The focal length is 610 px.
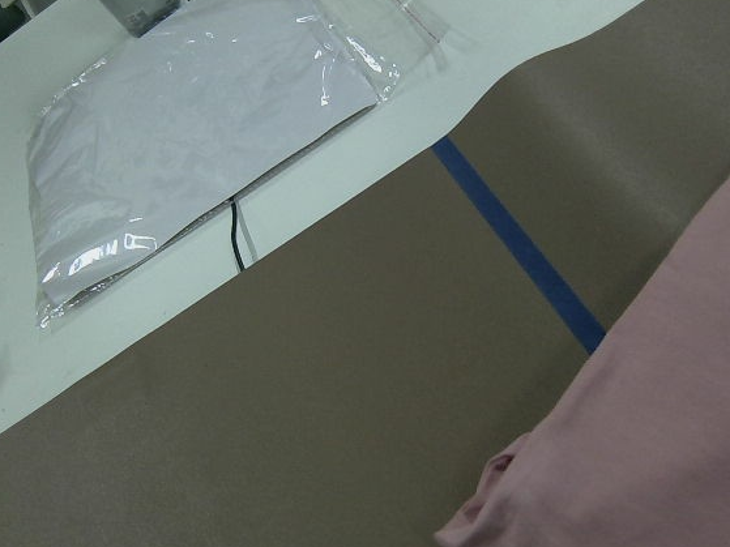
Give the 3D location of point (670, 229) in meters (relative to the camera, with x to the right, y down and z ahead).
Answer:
(0.122, -0.018, 0.239)

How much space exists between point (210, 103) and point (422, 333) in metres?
0.40

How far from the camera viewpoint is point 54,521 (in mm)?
299

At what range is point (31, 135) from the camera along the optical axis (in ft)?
2.26

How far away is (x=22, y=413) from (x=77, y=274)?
0.406ft

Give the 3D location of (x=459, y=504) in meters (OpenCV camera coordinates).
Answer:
(0.035, 0.087, 0.225)

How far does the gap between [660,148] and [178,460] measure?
25.9 centimetres

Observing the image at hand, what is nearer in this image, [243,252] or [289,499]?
[289,499]

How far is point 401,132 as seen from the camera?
18.47 inches

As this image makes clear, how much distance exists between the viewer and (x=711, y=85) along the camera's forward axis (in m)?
0.26

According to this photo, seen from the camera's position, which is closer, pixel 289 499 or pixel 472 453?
pixel 472 453

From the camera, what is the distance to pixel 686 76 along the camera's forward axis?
269 mm

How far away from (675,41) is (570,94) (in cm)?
5.3

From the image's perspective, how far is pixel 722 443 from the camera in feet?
0.65

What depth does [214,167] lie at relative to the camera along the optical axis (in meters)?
0.54

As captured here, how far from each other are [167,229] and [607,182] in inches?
14.91

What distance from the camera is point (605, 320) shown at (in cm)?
23.3

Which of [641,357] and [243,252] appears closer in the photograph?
[641,357]

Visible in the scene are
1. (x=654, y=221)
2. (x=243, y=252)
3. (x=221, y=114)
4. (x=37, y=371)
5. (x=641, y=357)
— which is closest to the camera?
(x=641, y=357)

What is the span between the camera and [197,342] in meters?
0.32

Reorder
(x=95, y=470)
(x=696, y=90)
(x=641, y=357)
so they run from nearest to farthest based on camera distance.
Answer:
(x=641, y=357)
(x=696, y=90)
(x=95, y=470)

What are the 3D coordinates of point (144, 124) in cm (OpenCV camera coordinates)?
(-21.6, -14.6, 60.7)

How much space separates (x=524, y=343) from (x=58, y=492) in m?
0.24
